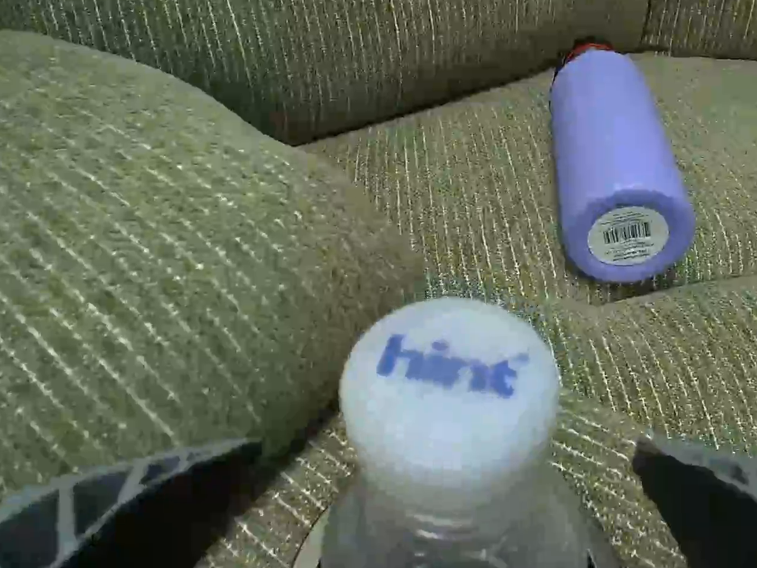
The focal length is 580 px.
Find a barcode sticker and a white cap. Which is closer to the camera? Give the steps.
Barcode sticker: pixel (628, 233), depth ≈ 32.1 cm
White cap: pixel (448, 386), depth ≈ 8.7 cm
Depths: 8.7 < 32.1
Closer to the camera: white cap
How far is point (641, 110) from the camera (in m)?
0.36
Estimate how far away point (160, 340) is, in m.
0.16
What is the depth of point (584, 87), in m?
0.39
